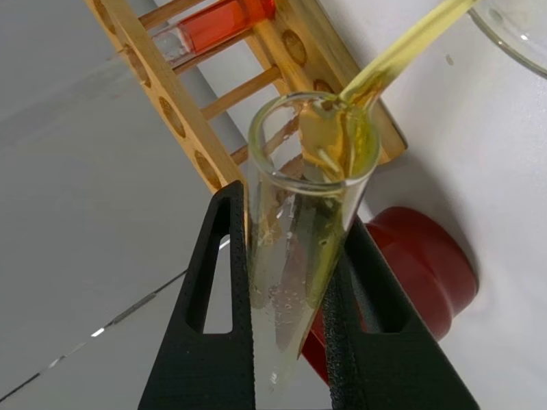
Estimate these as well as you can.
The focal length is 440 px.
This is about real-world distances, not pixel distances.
line length pixel x=64, y=36 to pixel x=3, y=53:
5 cm.
deeper object, pixel x=37, y=265 vs pixel x=310, y=32:
Pixel x=37, y=265.
farther of pixel x=83, y=338 and pixel x=409, y=261:
Pixel x=83, y=338.
pixel x=452, y=28 depth:
16 cm.
viewer distance to pixel x=64, y=36:
39 cm.
